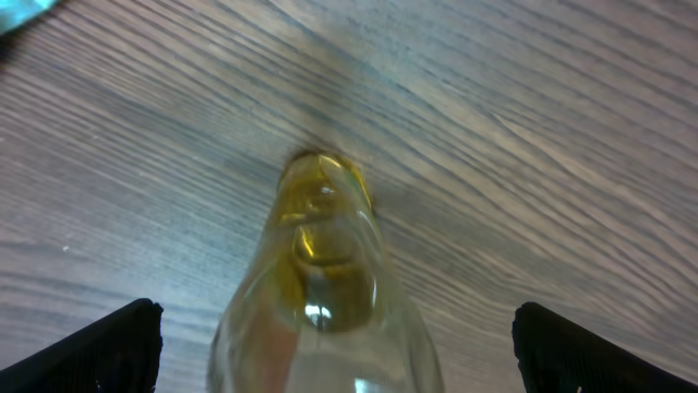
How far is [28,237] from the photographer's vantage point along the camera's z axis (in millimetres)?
182

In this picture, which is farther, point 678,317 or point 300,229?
point 678,317

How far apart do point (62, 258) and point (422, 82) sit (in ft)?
0.684

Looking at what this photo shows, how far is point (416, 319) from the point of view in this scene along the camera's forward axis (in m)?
0.210

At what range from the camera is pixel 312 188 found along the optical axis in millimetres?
176

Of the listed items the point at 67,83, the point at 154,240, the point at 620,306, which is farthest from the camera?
the point at 620,306

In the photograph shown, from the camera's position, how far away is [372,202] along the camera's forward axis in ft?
0.616

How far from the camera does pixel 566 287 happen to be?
8.31 inches

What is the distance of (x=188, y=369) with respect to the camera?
0.212 meters

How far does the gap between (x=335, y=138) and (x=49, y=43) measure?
0.442 feet

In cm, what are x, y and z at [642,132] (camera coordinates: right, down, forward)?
(15.8, -3.3, 18.6)

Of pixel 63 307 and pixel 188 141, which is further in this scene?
pixel 63 307

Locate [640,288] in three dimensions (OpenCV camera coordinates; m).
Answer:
(0.181, 0.057, 0.215)

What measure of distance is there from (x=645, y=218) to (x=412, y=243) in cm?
13.6

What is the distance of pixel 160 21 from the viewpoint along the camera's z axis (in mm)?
157

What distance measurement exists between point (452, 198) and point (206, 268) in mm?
139

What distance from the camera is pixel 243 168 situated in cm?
17.9

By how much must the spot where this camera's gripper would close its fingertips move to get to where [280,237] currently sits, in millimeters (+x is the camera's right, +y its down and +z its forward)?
(-33, -13, 85)

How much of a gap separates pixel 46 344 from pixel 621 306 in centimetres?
34.4

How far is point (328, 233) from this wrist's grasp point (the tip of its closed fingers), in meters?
0.088

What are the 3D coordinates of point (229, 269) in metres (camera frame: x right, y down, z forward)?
(-0.064, 0.041, 0.194)

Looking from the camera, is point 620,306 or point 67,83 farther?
point 620,306

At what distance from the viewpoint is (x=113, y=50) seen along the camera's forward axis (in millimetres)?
159

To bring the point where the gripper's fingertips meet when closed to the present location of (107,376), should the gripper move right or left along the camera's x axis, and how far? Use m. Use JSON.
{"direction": "left", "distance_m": 0.050}

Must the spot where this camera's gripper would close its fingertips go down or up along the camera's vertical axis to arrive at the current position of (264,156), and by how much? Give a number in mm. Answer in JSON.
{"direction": "up", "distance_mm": 54}

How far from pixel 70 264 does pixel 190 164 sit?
89 mm

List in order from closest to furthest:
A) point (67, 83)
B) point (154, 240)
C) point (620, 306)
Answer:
point (67, 83) → point (154, 240) → point (620, 306)
